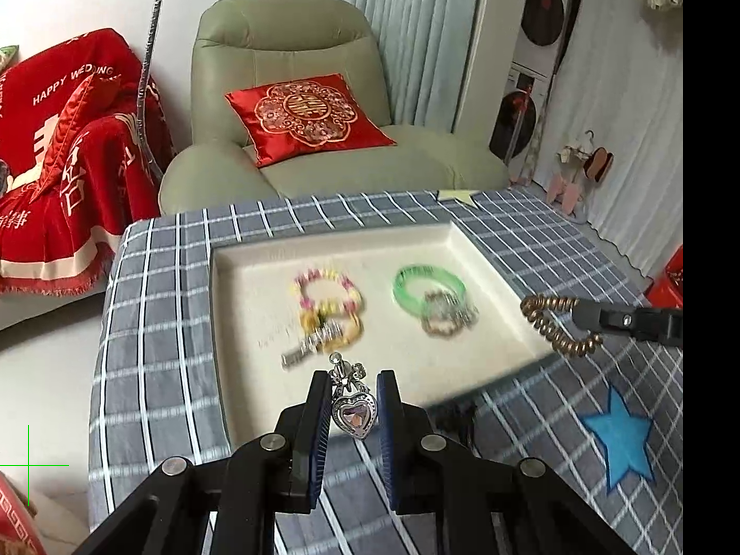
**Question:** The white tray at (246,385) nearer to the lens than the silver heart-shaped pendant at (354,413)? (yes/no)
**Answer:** No.

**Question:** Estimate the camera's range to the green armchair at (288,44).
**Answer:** The green armchair at (288,44) is at a depth of 98.2 cm.

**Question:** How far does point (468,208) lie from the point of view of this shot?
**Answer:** The distance from the camera to point (468,208) is 50.4 cm.

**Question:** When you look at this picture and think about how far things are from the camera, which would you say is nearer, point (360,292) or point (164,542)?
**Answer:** Weighing point (360,292) against point (164,542) for camera distance, the nearer is point (164,542).

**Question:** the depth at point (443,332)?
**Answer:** Seen from the camera, point (443,332) lies at a depth of 29.2 cm.

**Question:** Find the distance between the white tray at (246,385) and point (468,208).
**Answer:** The white tray at (246,385) and point (468,208) sit about 44.0 cm from each other.

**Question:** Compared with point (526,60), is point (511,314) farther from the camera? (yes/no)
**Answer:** No.

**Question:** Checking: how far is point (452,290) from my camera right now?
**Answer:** The camera's distance to point (452,290) comes out to 34.2 cm.

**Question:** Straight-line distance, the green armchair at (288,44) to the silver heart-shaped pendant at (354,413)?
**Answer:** Between the green armchair at (288,44) and the silver heart-shaped pendant at (354,413), the distance is 129.1 cm.

